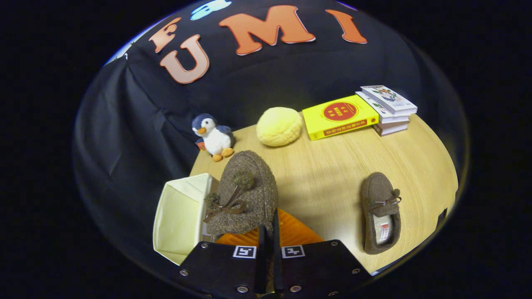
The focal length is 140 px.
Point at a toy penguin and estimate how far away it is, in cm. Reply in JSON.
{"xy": [217, 136], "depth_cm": 52.2}
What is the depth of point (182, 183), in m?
0.31
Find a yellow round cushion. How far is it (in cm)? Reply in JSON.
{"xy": [279, 123], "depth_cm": 43.0}
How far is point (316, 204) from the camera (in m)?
0.31
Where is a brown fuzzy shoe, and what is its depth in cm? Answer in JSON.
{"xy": [381, 198], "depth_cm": 19.2}
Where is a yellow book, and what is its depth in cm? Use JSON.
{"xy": [344, 114], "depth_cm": 41.6}
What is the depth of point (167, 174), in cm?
77.2
